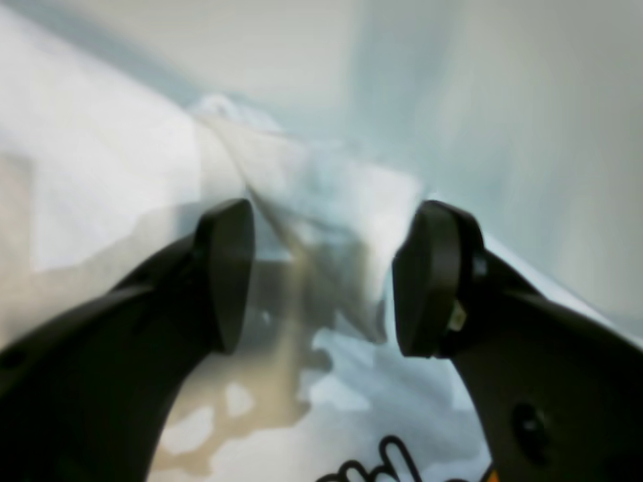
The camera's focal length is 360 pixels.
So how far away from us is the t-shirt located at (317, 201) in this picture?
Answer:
15.5 centimeters.
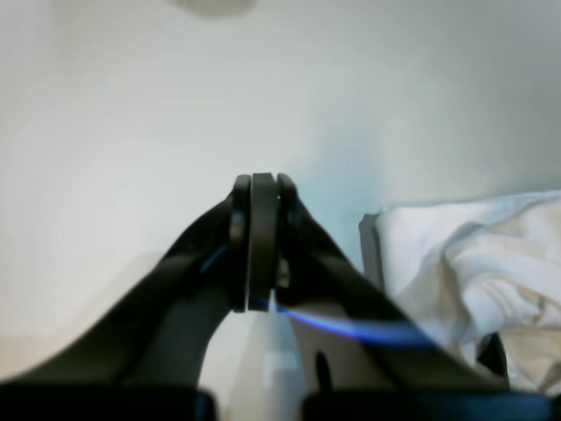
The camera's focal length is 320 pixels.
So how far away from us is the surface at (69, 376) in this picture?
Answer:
4.7 centimeters.
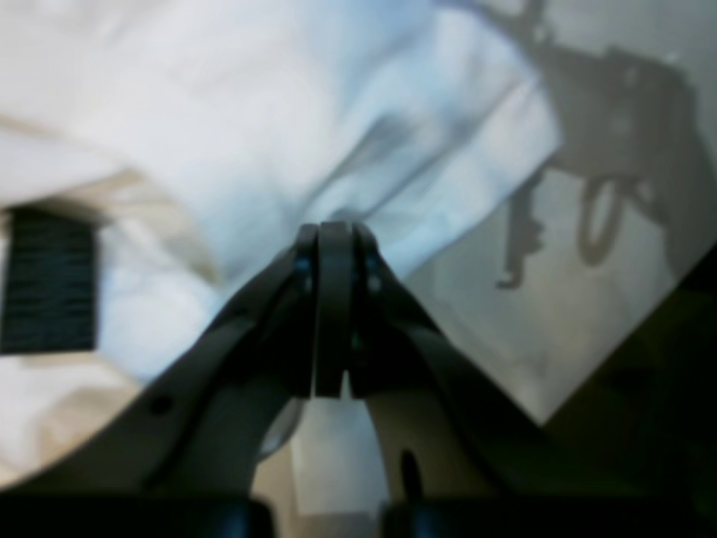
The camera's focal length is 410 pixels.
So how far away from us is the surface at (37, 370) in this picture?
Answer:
12.2 centimeters.
